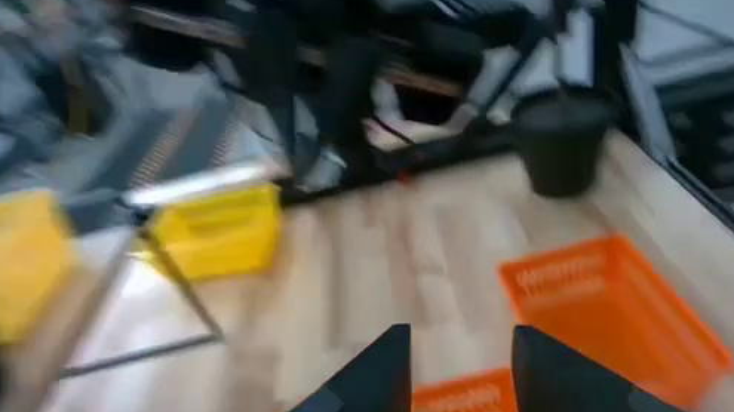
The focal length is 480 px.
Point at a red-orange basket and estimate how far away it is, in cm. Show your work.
Position in the image: (587, 292)
Endpoints: (547, 252), (694, 405)
Span in pixels = sqrt((694 - 547)**2 + (405 - 252)**2) = 212 px
Real span ~ 18.7 cm
Distance = focal length * real span / span in pixels = 480 * 18.7 / 212 = 42.3 cm
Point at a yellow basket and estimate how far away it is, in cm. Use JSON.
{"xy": [8, 254], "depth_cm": 33.5}
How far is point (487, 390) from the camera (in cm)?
35.1
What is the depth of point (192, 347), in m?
0.52
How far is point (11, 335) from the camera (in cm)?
32.4
